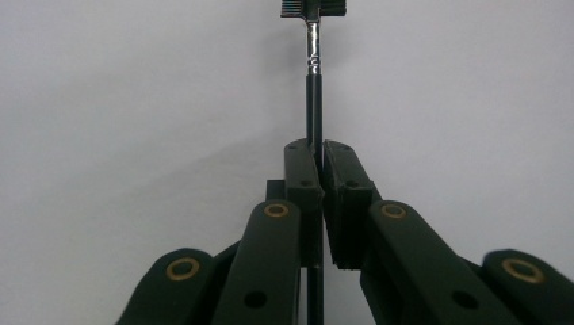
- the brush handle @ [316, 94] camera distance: 4.2 inches
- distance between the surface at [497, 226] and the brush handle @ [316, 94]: 4.1 inches
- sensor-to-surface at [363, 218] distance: 3.2 inches
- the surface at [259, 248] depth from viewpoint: 2.4 inches
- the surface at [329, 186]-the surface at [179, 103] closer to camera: the surface at [329, 186]
